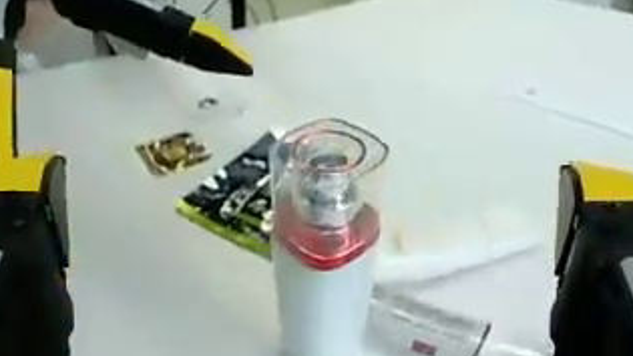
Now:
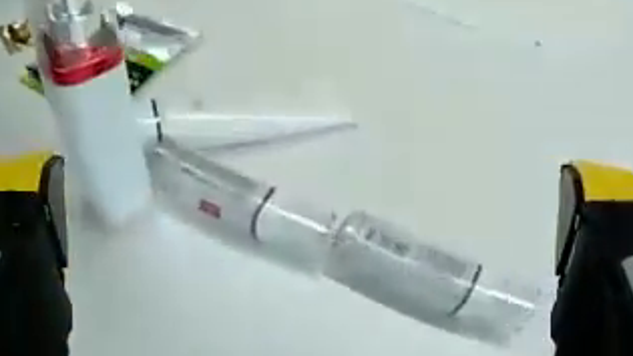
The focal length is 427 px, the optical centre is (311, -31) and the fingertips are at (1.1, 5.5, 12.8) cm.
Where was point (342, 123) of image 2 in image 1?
[531, 246]
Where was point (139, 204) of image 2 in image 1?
[346, 350]
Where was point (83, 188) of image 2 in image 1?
[288, 342]
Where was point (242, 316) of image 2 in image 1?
out of view
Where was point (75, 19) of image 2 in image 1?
[337, 205]
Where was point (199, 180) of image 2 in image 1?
[416, 324]
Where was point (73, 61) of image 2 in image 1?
[330, 247]
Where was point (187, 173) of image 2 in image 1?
[402, 319]
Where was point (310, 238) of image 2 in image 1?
out of view
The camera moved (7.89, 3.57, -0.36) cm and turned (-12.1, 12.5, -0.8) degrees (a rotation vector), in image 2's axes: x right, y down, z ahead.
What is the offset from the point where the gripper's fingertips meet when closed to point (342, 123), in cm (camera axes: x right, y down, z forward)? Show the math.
In image 1: (531, 246)
Lens distortion: too large to triangulate
Depth ≈ 32.3 cm
Right of the camera ≈ 2.5 cm
Down from the camera ≈ 12.2 cm
Offset = (right, down, depth) - fingertips = (2.5, 12.2, 32.3) - (1.1, 5.5, 12.8) = (1.4, 6.7, 19.5) cm
Between the fingers? no
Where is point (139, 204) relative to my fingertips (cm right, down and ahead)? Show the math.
In image 1: (346, 350)
Lens distortion: too large to triangulate
Depth ≈ 21.4 cm
Right of the camera ≈ -10.4 cm
Down from the camera ≈ 14.1 cm
Offset = (right, down, depth) - fingertips = (-10.4, 14.1, 21.4) - (1.1, 5.5, 12.8) = (-11.5, 8.6, 8.6) cm
Between the fingers? no
